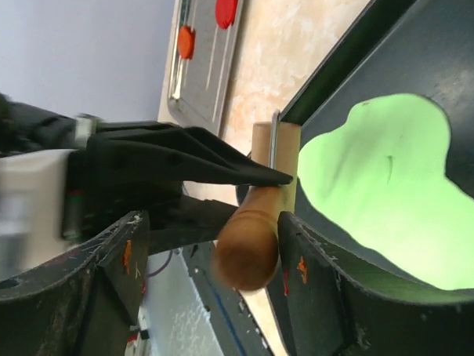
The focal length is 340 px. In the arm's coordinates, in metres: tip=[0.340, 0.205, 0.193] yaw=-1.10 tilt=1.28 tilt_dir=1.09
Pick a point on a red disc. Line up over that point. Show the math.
Red disc: at (227, 3)
Spot straight below the gripper: (442, 203)
Offset right in the picture ≈ -0.287 m
Offset up in the picture ≈ 0.269 m
Picture right, in the arm's axes = (cos(yaw), sin(yaw)) = (cos(-1.10), sin(-1.10)) = (0.454, -0.891)
Picture up, in the arm's axes = (-sin(yaw), cos(yaw)) = (0.891, 0.454)
Move = offset right × picture right + offset up × picture up = -0.287 × (0.454, -0.891) + 0.269 × (0.891, 0.454) = (0.109, 0.378) m
Goal = tip + move = (0.340, 0.205) + (0.109, 0.378) = (0.449, 0.583) m
Length of the move = √(0.109² + 0.378²) = 0.393 m
Lined up before the move (within 0.02 m)? 0.393 ≥ 0.02, so no
